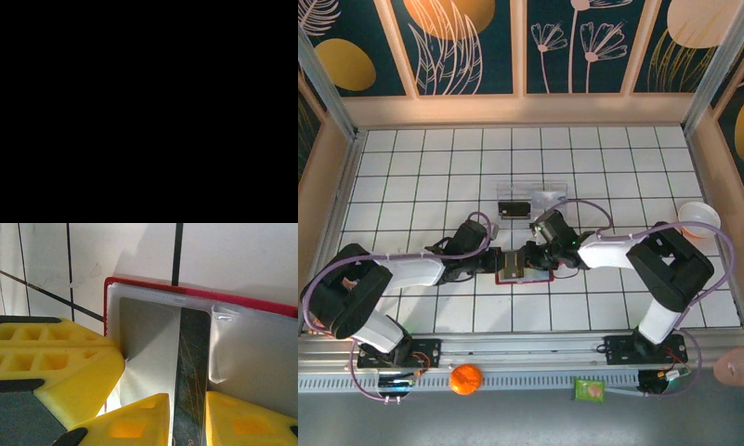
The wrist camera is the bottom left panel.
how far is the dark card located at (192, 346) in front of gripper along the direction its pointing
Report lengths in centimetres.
1.1cm.

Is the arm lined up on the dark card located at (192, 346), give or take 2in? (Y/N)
Y.

